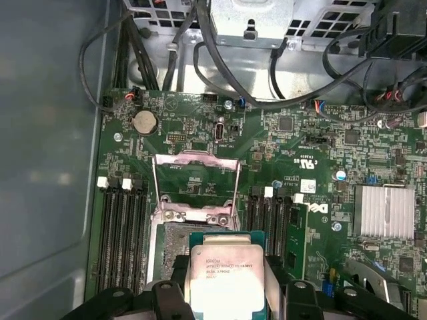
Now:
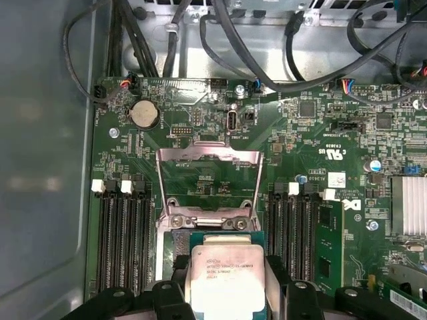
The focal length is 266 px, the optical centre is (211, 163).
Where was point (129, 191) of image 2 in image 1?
[129, 188]
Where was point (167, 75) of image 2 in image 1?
[166, 88]
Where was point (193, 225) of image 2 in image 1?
[183, 219]
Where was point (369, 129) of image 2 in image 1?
[338, 143]
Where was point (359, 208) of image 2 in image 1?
[326, 211]
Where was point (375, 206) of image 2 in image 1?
[340, 210]
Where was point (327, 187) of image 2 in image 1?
[299, 191]
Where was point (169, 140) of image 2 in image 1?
[165, 145]
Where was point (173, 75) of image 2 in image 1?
[172, 88]
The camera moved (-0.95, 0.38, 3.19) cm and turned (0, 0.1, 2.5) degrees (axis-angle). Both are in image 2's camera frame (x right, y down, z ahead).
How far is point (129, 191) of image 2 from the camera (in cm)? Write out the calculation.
Same point in image 1: (129, 188)
Lens distortion: small
Without the rotation = (129, 188) rotated by (0, -0.1, -2.5) degrees = (130, 192)
Parallax in x = 130 - 129 = 1 px, too small to triangulate
Depth by eye ≈ 18.2 cm
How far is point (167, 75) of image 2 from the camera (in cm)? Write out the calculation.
Same point in image 1: (166, 88)
Lens distortion: small
Without the rotation = (166, 88) rotated by (0, -0.1, -2.5) degrees = (162, 90)
Parallax in y = 90 - 75 = 15 px
Pixels from centre = 90 - 163 = -73 px
Depth = (focal length × move down - pixels from centre × move ahead) / parallax = (266 × 0.38 - (-73) × 3.19) / 15 = (101.08 - (-232.87)) / 15 = 333.95 / 15 = 22.3 cm
